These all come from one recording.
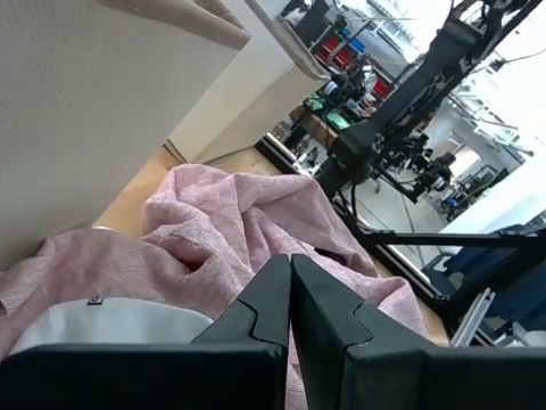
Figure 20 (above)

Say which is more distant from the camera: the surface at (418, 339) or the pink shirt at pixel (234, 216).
Of the surface at (418, 339) and the pink shirt at pixel (234, 216), the one sitting further away is the pink shirt at pixel (234, 216).
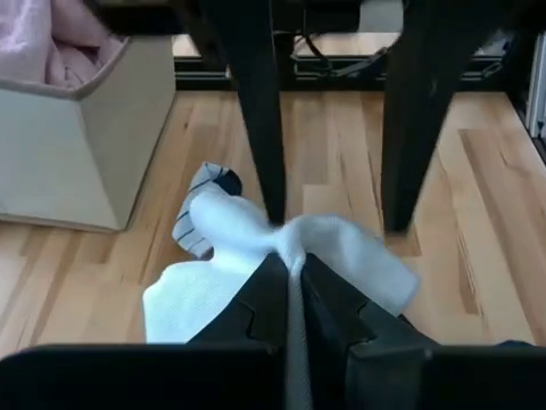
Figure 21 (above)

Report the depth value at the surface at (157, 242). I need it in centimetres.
The surface at (157, 242) is at a depth of 44 centimetres.
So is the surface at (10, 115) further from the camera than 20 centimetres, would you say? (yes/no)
Yes.
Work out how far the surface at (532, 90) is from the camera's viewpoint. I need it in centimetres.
From the lens, the surface at (532, 90) is about 54 centimetres away.
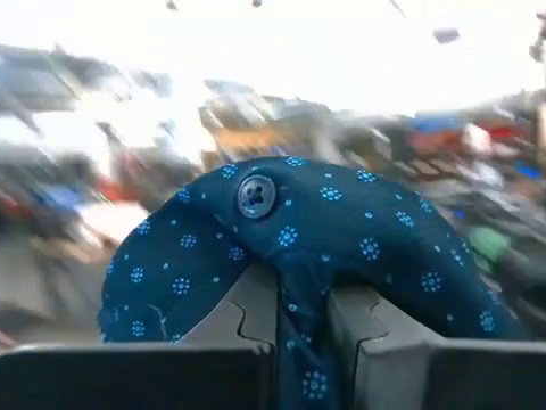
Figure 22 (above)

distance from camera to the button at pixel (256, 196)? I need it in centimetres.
The button at pixel (256, 196) appears at a camera distance of 10 centimetres.
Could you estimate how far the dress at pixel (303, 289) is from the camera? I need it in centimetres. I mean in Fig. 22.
In camera coordinates, the dress at pixel (303, 289) has a depth of 9 centimetres.
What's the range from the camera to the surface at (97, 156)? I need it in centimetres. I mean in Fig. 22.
The distance between the camera and the surface at (97, 156) comes out to 339 centimetres.
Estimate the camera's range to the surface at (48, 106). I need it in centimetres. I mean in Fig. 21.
The surface at (48, 106) is at a depth of 30 centimetres.
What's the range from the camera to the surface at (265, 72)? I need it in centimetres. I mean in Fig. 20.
By my estimate, the surface at (265, 72) is 44 centimetres from the camera.
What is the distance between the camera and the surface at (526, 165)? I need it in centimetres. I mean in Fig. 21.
The distance from the camera to the surface at (526, 165) is 50 centimetres.
